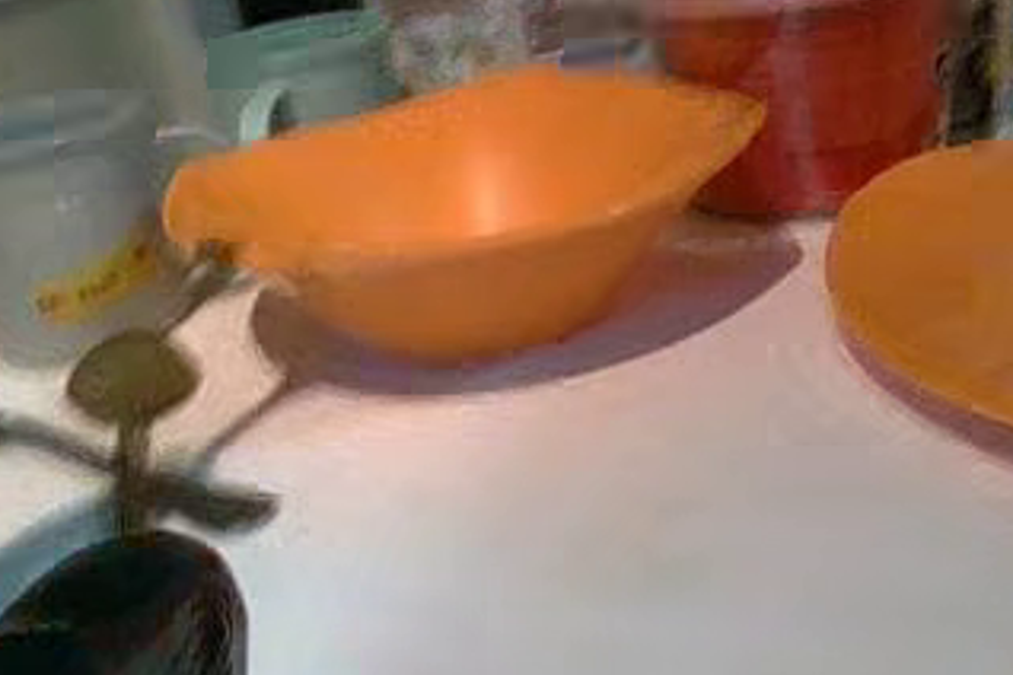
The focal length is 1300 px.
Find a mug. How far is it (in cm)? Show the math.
Pixel: (313, 68)
Edges: (212, 95), (388, 48)
Apparent span = √((388 - 212)² + (95 - 48)²) = 182 px
True span ≈ 7.0 cm
Depth = focal length × true span / apparent span = 1300 × 7.0 / 182 = 50.0 cm
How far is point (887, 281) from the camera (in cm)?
38.2
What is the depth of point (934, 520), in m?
0.287
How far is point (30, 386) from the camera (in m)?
0.440
